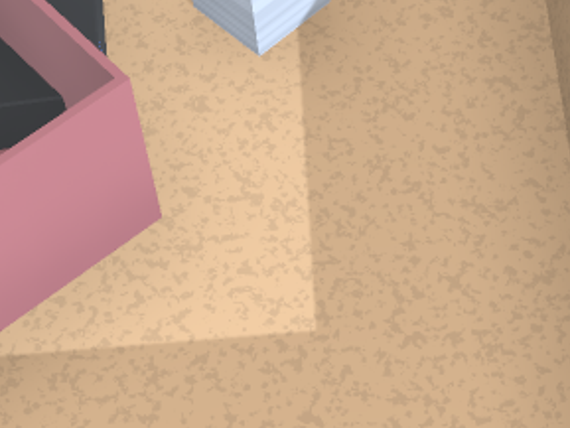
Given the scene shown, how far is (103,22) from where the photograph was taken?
62.1cm

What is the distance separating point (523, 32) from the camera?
0.613 metres

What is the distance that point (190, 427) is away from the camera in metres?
0.536

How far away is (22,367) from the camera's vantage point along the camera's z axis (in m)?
0.553
